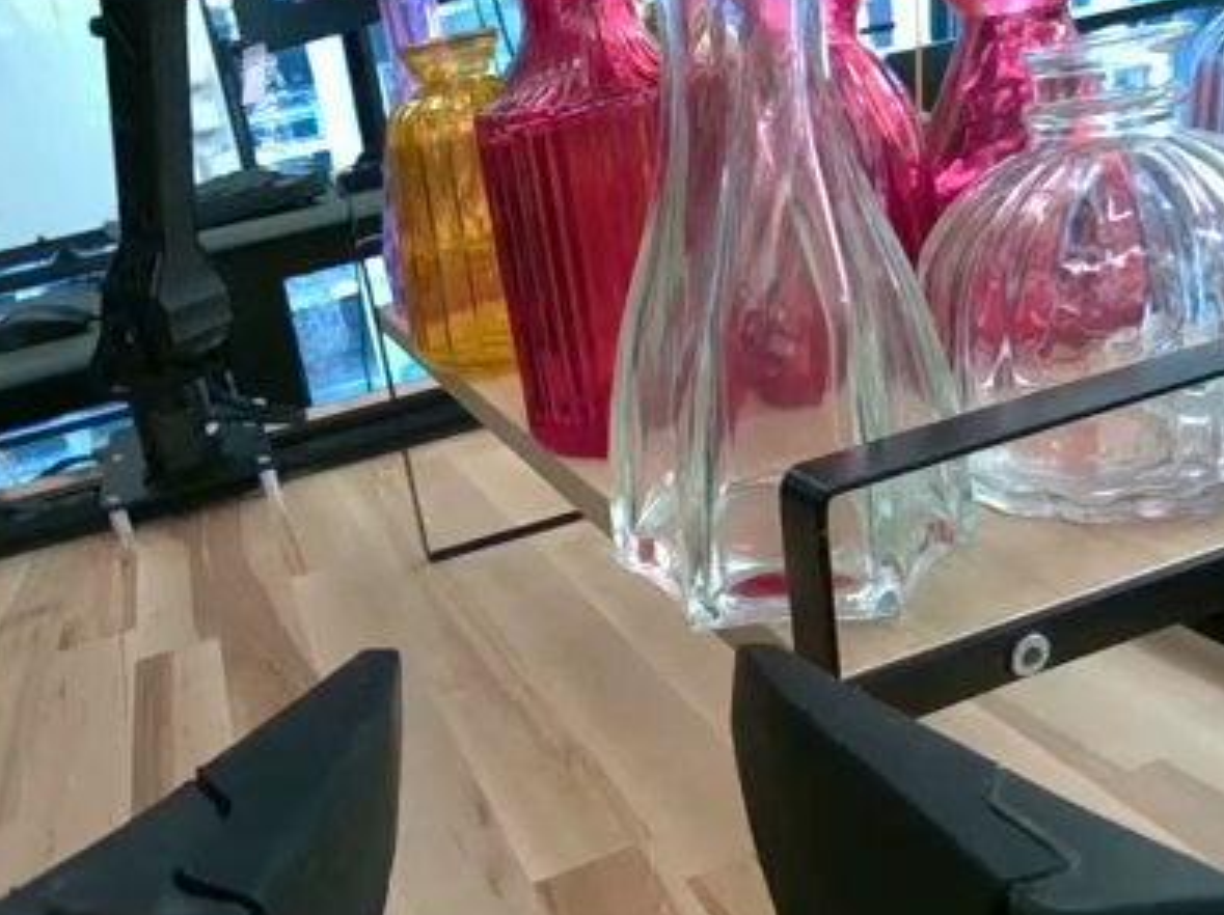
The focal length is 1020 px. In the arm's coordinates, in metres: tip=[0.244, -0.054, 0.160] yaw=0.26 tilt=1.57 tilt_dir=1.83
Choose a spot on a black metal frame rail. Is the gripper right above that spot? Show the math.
Black metal frame rail: pixel (1181, 592)
Spot straight below the gripper: below the image
Gap right in the image ~ 0.103 m
Gap up in the image ~ 0.055 m
Image right, in the arm's axes = (cos(yaw), sin(yaw)) = (cos(0.26), sin(0.26)) = (0.966, 0.257)
Image up, in the arm's axes = (-sin(yaw), cos(yaw)) = (-0.257, 0.966)
Move = gap right * image right + gap up * image up = 0.103 * (0.966, 0.257) + 0.055 * (-0.257, 0.966) = (0.085, 0.080) m
New position = tip + move = (0.244, -0.054) + (0.085, 0.080) = (0.329, 0.026) m
Distance to move = sqrt(0.085**2 + 0.080**2) = 0.117 m
Lined up (within 0.02 m)? 0.117 >= 0.02, so no
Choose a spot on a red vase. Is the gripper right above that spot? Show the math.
Red vase: pixel (571, 119)
Spot straight below the gripper: below the image
Gap right in the image ~ 0.023 m
Gap up in the image ~ 0.155 m
Image right, in the arm's axes = (cos(yaw), sin(yaw)) = (cos(0.26), sin(0.26)) = (0.966, 0.257)
Image up, in the arm's axes = (-sin(yaw), cos(yaw)) = (-0.257, 0.966)
Move = gap right * image right + gap up * image up = 0.023 * (0.966, 0.257) + 0.155 * (-0.257, 0.966) = (-0.018, 0.156) m
New position = tip + move = (0.244, -0.054) + (-0.018, 0.156) = (0.226, 0.102) m
Distance to move = sqrt((-0.018)**2 + 0.156**2) = 0.157 m
Lined up (within 0.02 m)? 0.157 >= 0.02, so no
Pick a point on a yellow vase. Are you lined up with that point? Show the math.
Yellow vase: pixel (462, 331)
Spot straight below the gripper: below the image
Gap right in the image ~ -0.015 m
Gap up in the image ~ 0.269 m
Image right, in the arm's axes = (cos(yaw), sin(yaw)) = (cos(0.26), sin(0.26)) = (0.966, 0.257)
Image up, in the arm's axes = (-sin(yaw), cos(yaw)) = (-0.257, 0.966)
Move = gap right * image right + gap up * image up = -0.015 * (0.966, 0.257) + 0.269 * (-0.257, 0.966) = (-0.084, 0.256) m
New position = tip + move = (0.244, -0.054) + (-0.084, 0.256) = (0.160, 0.202) m
Distance to move = sqrt((-0.084)**2 + 0.256**2) = 0.269 m
Lined up (within 0.02 m)? 0.269 >= 0.02, so no
